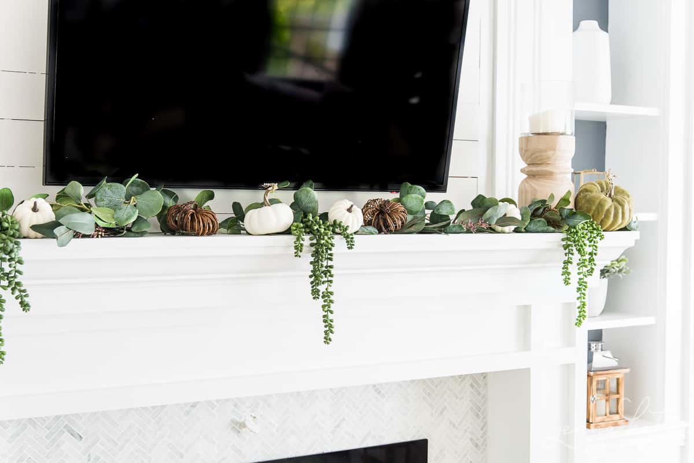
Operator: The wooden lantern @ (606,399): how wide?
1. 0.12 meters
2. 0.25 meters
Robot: 1
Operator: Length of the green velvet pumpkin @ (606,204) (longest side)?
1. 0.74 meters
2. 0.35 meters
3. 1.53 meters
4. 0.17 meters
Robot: 4
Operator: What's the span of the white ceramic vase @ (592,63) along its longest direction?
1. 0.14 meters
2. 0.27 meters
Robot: 2
